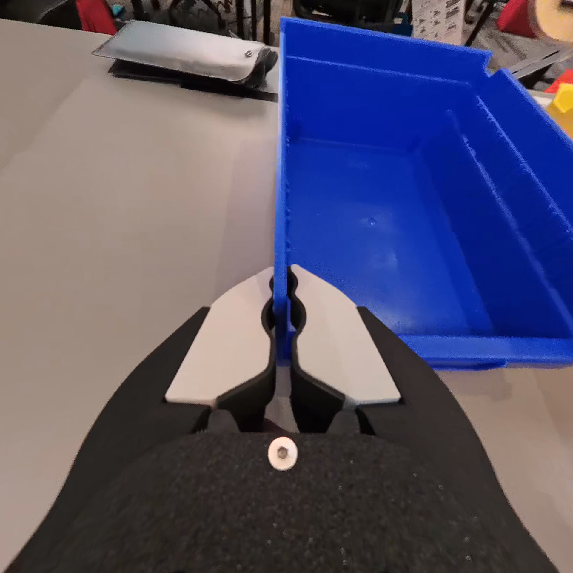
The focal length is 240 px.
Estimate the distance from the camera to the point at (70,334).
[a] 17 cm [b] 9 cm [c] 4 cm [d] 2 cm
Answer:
[a] 17 cm
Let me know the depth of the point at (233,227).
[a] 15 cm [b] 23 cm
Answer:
[b] 23 cm
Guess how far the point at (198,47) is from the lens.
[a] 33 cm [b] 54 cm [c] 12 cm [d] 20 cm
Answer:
[a] 33 cm
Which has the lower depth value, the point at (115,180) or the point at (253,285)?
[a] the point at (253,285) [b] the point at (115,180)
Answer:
[a] the point at (253,285)
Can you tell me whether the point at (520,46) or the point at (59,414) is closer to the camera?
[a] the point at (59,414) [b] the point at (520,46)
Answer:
[a] the point at (59,414)
